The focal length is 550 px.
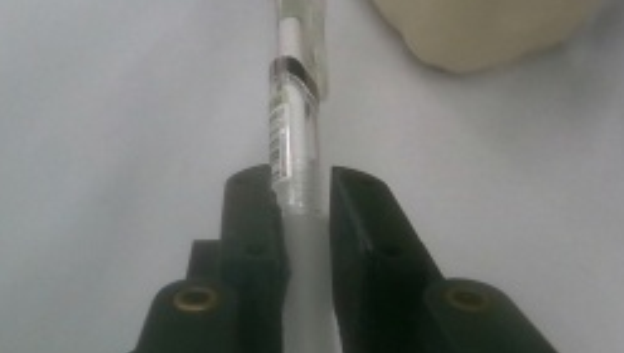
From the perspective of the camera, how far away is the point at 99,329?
155mm

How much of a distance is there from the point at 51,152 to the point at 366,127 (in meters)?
0.12

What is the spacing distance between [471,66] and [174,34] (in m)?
0.12

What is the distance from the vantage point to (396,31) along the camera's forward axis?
0.787ft

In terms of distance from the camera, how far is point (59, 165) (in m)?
0.18

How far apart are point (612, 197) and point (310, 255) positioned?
0.17 meters

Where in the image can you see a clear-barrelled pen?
(295, 129)

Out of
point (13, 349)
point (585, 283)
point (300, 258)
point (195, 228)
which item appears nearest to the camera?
point (300, 258)

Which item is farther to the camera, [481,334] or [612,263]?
[612,263]

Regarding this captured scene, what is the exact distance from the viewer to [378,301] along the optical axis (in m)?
0.08

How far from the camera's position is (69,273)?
160 millimetres

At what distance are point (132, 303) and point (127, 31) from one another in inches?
4.35

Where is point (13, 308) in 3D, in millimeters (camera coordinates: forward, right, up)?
(152, -88, -39)

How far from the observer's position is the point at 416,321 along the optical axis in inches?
2.93

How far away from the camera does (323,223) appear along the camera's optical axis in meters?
0.10

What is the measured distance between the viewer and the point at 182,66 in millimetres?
207

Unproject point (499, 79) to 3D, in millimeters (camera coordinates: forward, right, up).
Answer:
(238, 77, 40)

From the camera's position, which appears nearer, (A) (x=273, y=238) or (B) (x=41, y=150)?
(A) (x=273, y=238)
